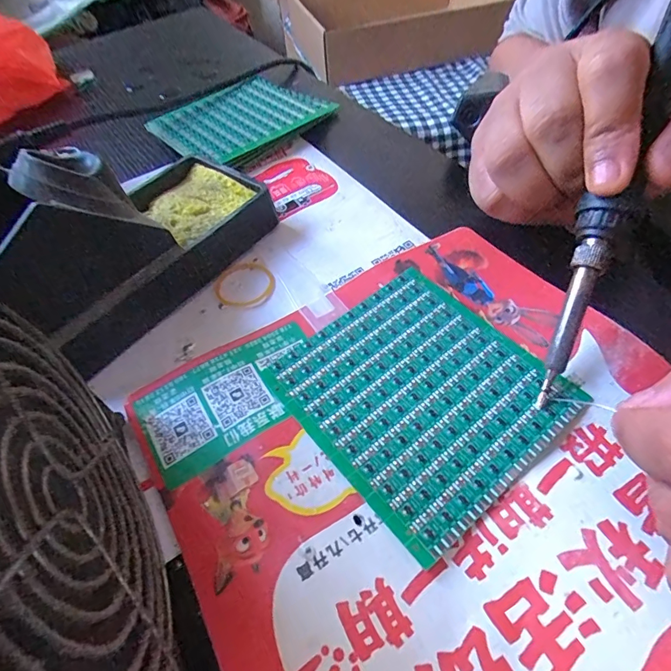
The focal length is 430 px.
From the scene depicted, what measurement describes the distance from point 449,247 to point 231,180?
0.425ft

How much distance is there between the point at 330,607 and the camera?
0.136m

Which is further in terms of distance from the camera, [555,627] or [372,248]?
[372,248]

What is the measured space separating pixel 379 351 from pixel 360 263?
2.51 inches

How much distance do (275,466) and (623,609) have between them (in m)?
0.120

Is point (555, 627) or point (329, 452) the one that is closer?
point (555, 627)

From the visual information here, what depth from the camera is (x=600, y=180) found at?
0.535 feet

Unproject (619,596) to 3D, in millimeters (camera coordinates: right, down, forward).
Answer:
(86, 79, 131)

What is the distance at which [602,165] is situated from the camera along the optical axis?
16.1 centimetres

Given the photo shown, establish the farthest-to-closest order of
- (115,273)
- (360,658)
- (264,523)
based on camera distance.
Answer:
(115,273) → (264,523) → (360,658)

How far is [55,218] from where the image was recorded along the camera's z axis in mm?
168

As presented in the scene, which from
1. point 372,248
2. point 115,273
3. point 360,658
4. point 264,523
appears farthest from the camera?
point 372,248

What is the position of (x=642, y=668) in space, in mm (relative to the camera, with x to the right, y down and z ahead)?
(86, 93, 121)

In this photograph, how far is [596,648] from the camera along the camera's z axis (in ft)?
0.409

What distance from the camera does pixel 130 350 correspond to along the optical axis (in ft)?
0.699

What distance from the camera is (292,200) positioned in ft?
0.900

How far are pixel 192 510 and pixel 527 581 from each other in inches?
4.65

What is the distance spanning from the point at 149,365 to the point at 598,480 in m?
0.194

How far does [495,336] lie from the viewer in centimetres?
19.4

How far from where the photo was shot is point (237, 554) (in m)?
0.151

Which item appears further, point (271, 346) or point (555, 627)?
point (271, 346)

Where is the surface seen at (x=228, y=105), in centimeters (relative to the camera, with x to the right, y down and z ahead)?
(-8.2, -17.6, 33.2)

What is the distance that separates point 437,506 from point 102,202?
7.23 inches
